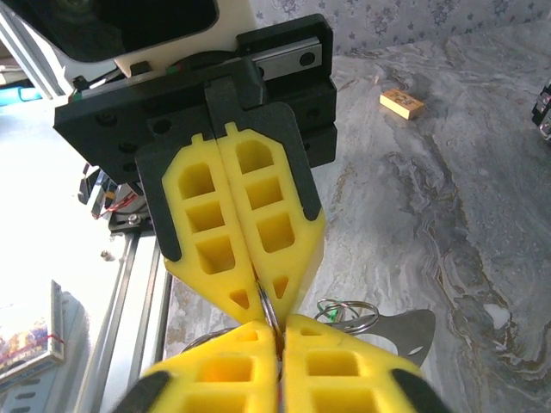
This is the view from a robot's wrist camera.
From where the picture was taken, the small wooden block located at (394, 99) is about 19.2 inches away.
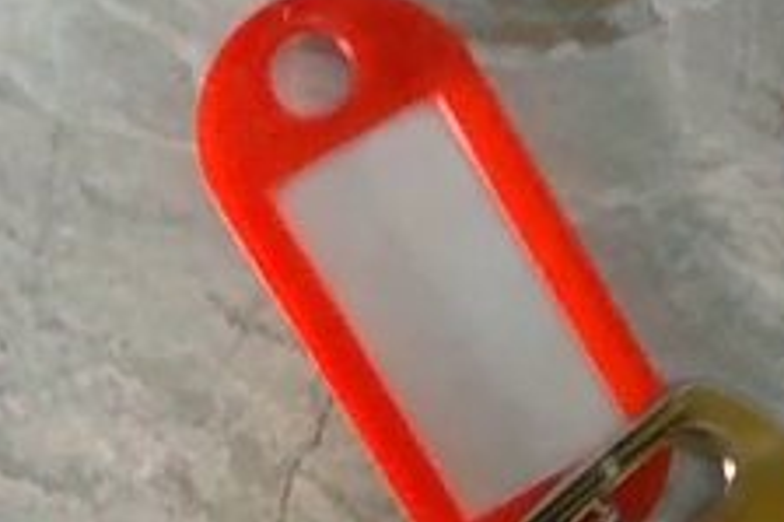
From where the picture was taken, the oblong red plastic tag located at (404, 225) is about 4.1 inches away.
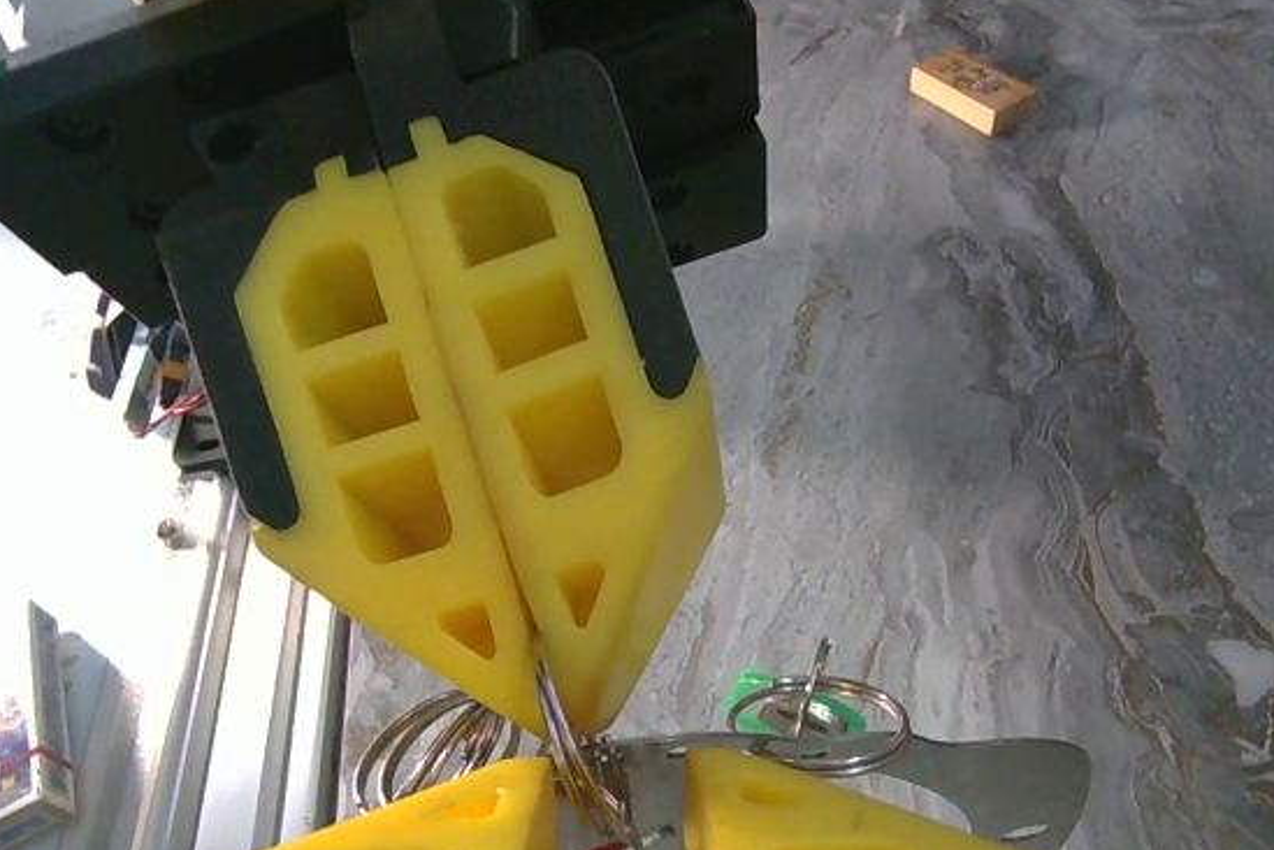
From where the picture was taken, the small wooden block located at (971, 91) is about 18.0 inches away.
